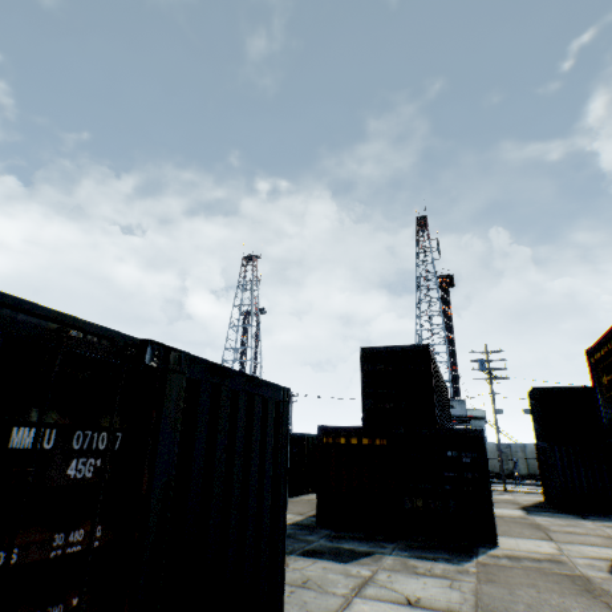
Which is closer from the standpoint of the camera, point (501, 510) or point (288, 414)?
point (288, 414)

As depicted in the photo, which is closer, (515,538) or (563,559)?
(563,559)

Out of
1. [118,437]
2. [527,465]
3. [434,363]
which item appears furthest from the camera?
[527,465]

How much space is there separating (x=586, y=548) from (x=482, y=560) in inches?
162

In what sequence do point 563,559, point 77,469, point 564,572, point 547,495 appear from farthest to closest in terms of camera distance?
point 547,495
point 563,559
point 564,572
point 77,469

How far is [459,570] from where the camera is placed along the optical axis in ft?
31.1

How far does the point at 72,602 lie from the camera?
2.50 metres

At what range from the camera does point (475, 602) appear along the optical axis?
752cm

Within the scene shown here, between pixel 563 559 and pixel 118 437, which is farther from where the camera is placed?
pixel 563 559

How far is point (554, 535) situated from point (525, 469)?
33.3 meters

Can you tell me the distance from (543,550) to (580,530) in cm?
489

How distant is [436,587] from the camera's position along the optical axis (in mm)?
8186

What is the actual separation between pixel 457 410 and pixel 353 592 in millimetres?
46204

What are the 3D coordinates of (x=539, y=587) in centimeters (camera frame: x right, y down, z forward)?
(435, 529, 855)

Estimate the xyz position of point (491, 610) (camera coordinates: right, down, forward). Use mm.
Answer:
(2909, 4815, 7180)

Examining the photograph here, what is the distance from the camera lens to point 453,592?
7.94 meters

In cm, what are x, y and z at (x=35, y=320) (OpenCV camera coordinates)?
(-157, 9, 239)

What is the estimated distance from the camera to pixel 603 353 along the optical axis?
1440 cm

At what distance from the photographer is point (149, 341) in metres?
3.17

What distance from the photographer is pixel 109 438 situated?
279 cm

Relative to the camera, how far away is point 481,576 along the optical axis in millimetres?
9055

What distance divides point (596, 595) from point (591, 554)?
13.9 ft

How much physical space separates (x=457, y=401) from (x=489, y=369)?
20.5m
